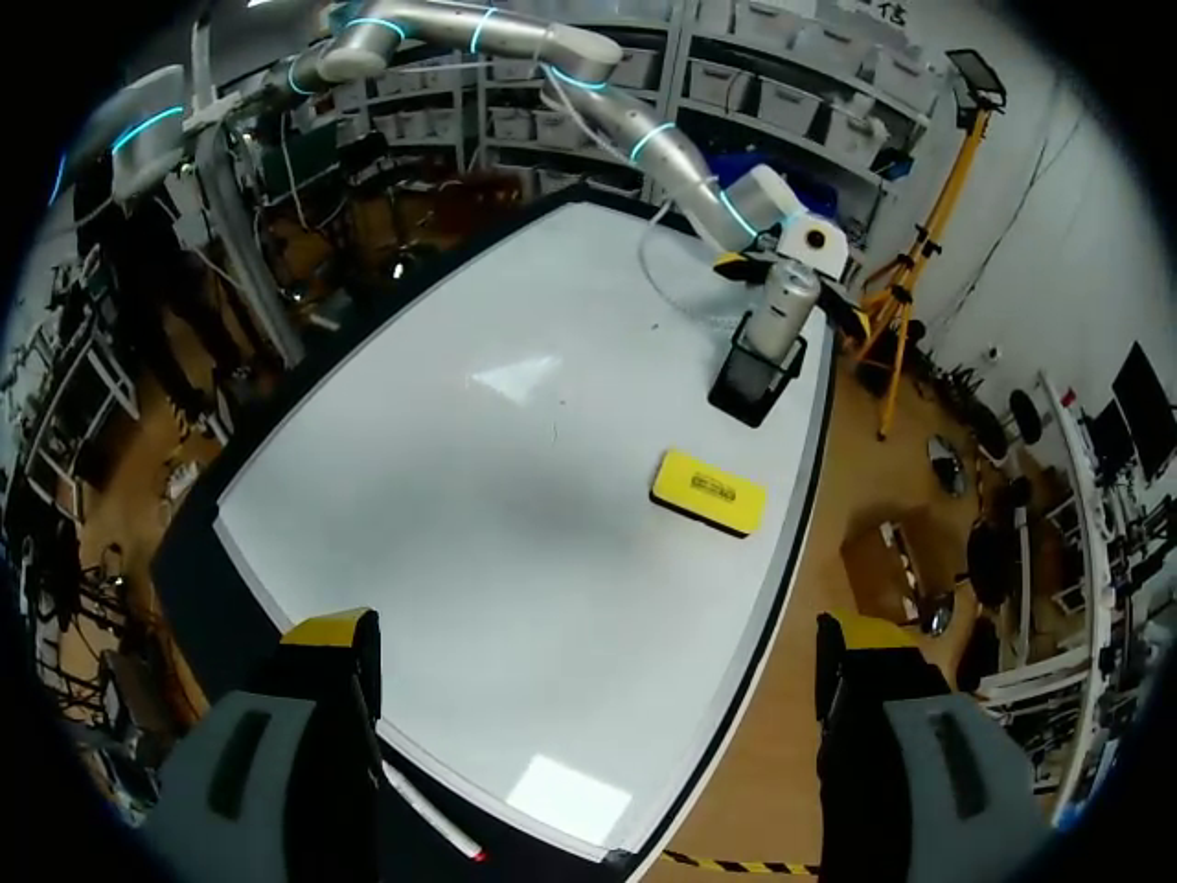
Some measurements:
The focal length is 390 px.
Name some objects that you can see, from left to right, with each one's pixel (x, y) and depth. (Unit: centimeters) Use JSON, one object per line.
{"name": "gray storage bin", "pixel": [550, 181], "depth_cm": 190.1}
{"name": "gray storage bin", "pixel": [556, 129], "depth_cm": 157.6}
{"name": "yellow whiteboard eraser", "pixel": [685, 484], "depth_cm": 35.8}
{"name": "yellow tripod", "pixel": [887, 298], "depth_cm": 130.1}

